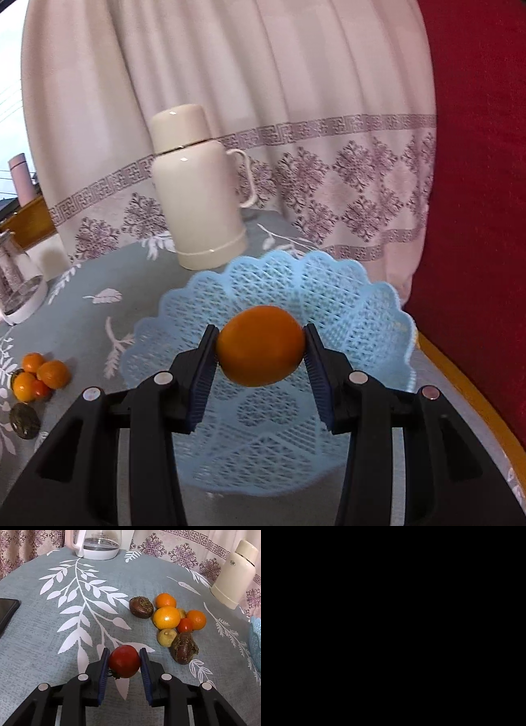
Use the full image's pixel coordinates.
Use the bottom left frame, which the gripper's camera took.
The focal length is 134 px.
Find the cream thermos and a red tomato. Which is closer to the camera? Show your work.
Cream thermos: pixel (234, 578), depth ≈ 31.4 cm
Red tomato: pixel (124, 661), depth ≈ 10.3 cm
Compare the depths: 10.3 < 31.4
Closer to the camera: red tomato
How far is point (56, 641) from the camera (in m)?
0.15
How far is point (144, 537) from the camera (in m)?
0.47
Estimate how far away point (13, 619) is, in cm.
14.6
